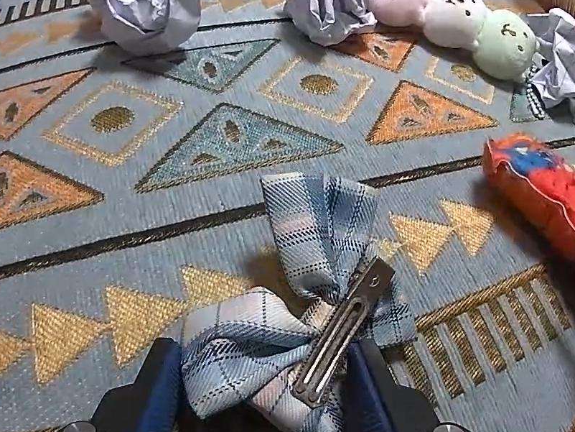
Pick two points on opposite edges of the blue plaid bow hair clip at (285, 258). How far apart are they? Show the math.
Physical span ≈ 6.9 cm
Opposite edges: (257, 408), (301, 174)
Span in pixels = √((301 - 257)² + (408 - 174)²) = 238 px
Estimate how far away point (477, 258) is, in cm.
15.8
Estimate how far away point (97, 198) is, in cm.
15.7
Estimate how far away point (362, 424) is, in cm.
10.0
